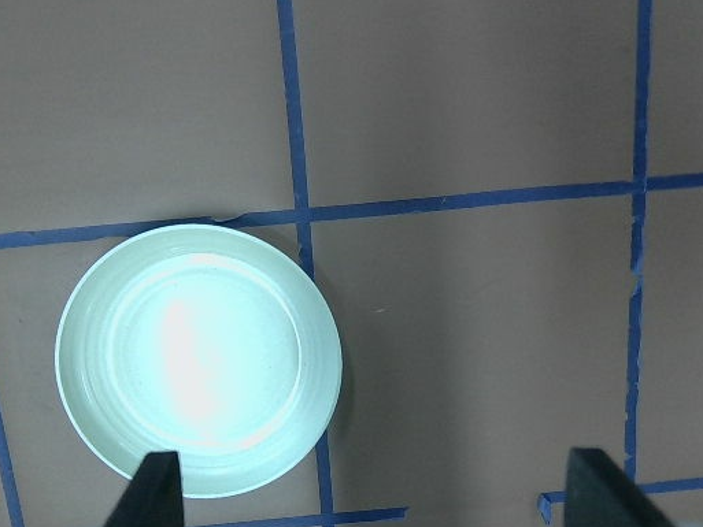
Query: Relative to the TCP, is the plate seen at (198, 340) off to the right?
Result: Nope
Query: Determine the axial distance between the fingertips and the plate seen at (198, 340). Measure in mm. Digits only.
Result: 298
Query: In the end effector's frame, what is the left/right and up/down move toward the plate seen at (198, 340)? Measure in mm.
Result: left by 111 / down by 45
